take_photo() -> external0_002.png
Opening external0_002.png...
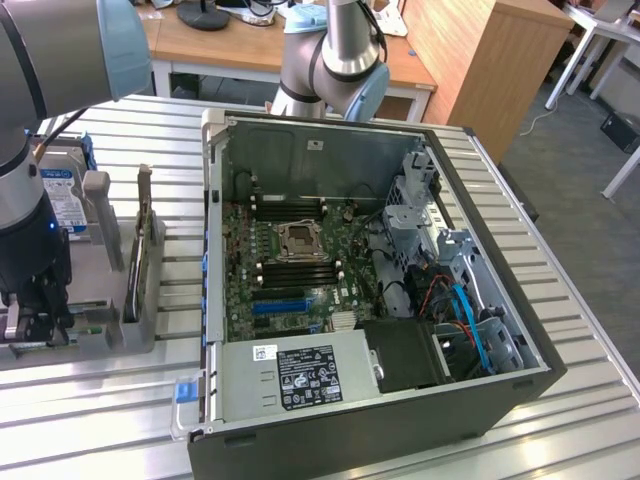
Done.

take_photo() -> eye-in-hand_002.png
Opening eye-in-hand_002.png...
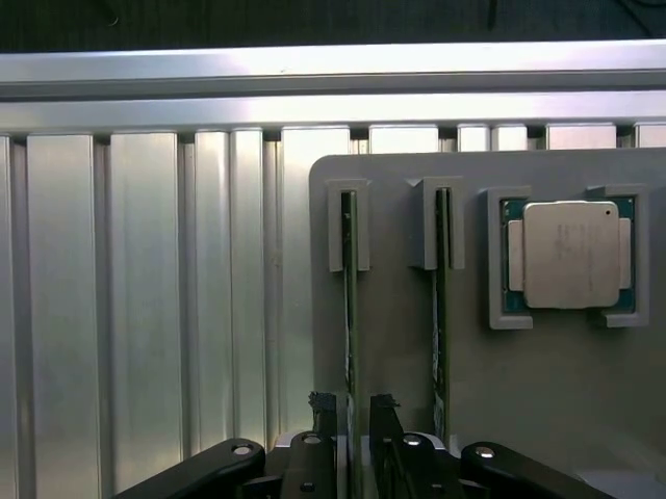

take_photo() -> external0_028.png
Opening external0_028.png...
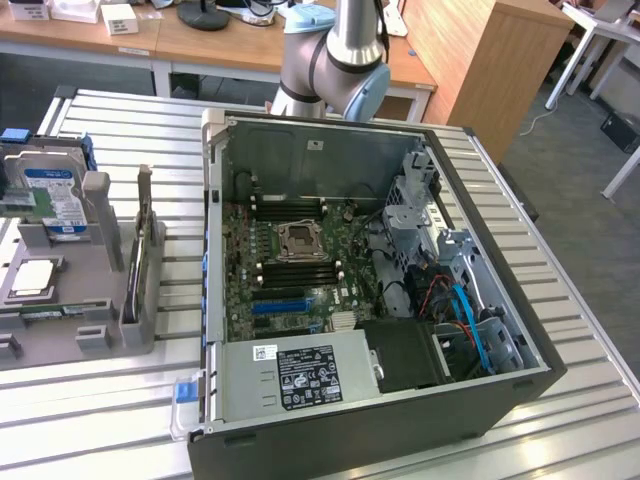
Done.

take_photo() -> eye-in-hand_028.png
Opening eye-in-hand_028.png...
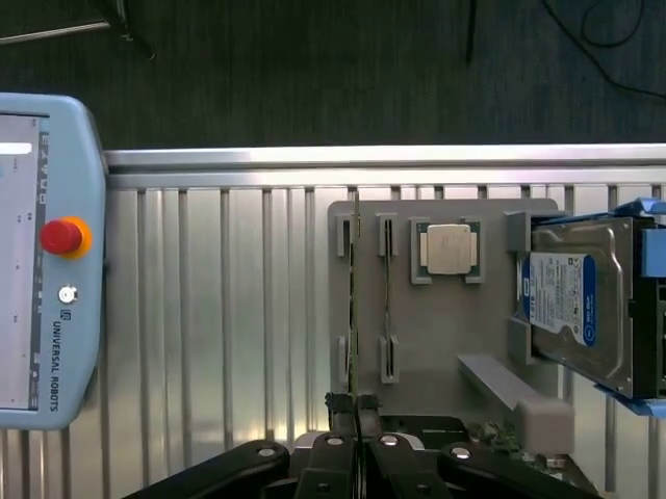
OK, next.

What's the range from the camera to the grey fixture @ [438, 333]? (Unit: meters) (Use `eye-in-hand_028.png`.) 0.372 m.
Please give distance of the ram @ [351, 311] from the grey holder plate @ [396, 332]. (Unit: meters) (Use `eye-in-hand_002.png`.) 0.030 m.
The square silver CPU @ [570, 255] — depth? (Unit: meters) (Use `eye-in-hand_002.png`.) 0.162 m.
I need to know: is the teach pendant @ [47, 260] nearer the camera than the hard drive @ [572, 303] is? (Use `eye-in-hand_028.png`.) No.
